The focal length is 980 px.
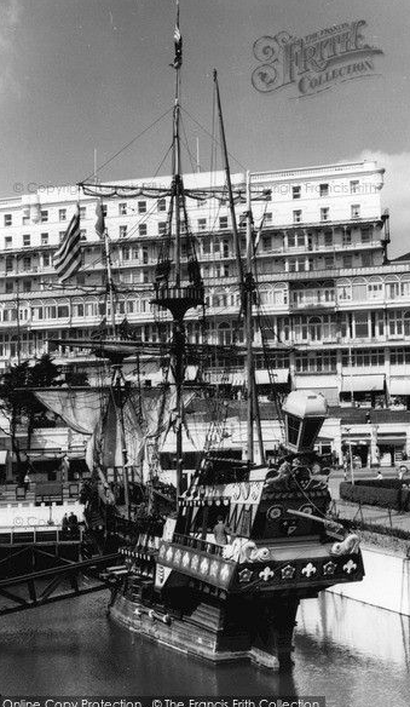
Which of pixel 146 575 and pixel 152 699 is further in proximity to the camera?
pixel 146 575

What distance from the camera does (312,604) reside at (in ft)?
137

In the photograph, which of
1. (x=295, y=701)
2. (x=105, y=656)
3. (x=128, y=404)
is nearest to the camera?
(x=295, y=701)

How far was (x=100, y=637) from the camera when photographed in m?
36.5

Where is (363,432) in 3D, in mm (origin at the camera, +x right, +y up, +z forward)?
(12371, -6186, 76563)

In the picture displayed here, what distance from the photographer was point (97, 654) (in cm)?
3408

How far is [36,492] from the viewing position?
5767 centimetres

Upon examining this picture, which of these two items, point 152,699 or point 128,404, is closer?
point 152,699

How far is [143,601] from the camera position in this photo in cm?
3685

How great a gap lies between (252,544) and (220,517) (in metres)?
3.61

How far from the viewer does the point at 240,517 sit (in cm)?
3133

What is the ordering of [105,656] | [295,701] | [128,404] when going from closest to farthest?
[295,701] → [105,656] → [128,404]

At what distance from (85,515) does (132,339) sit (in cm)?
1522

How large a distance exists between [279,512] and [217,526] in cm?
224

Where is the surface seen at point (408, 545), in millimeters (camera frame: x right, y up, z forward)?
(7647, -7215, 36919)

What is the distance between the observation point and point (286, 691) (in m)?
29.3

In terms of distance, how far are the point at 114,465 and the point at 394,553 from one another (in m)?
20.3

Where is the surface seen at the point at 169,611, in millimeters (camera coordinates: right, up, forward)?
(-1240, -9126, 34692)

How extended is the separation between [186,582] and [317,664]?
5047mm

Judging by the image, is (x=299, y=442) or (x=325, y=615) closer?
(x=299, y=442)

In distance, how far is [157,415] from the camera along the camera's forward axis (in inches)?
2337

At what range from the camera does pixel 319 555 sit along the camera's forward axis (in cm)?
3044

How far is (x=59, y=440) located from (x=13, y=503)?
26.2 m
